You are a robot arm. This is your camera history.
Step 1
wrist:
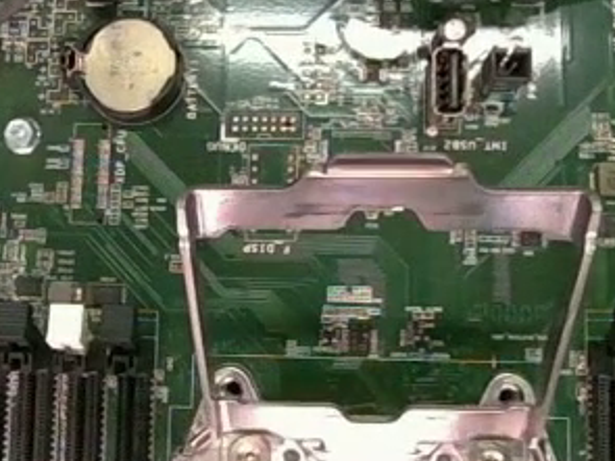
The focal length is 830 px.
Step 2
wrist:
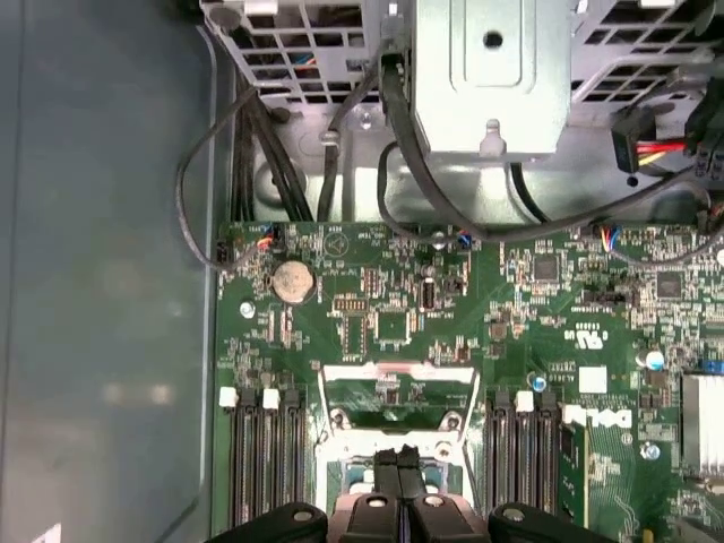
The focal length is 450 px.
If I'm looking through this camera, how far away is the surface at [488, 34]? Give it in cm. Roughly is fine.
14

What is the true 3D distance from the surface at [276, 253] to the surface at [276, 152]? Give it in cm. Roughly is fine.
5

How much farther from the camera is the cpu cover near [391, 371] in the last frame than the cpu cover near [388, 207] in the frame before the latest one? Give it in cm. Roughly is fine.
5

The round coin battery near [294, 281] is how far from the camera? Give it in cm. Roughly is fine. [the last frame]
22

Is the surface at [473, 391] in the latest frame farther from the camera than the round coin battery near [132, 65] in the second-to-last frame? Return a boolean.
true

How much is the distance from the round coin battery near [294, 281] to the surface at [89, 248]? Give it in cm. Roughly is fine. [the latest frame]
10

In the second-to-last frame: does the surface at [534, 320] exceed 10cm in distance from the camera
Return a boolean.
true

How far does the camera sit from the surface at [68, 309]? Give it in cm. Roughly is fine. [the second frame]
13

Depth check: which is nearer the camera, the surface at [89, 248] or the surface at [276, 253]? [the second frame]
surface at [89, 248]

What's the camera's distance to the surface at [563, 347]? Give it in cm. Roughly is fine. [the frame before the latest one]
17

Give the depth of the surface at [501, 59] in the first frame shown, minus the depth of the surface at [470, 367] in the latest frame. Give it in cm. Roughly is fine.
-5

